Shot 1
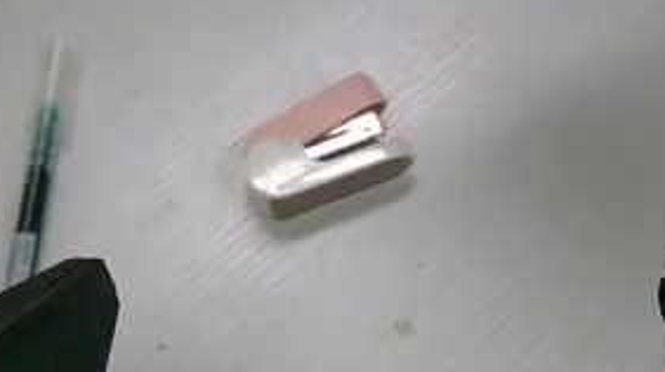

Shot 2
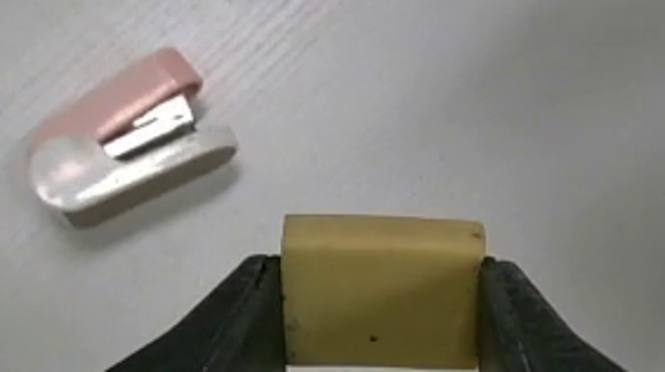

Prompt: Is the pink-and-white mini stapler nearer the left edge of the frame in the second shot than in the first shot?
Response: yes

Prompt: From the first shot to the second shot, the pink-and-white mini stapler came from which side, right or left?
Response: right

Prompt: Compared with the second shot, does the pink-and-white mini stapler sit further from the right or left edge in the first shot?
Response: left

